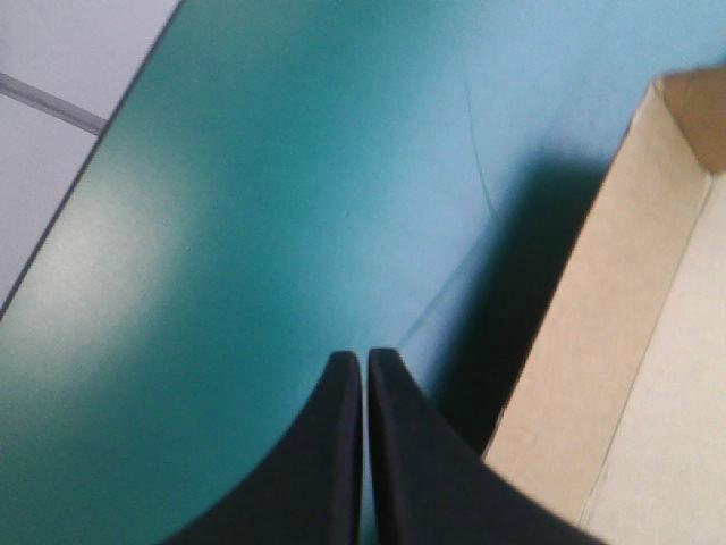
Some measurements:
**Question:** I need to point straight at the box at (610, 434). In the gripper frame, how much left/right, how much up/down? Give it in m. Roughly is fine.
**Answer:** 0.13 meters to the right / 0.12 meters down

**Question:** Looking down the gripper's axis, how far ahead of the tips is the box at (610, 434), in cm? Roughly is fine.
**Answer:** 13 centimeters

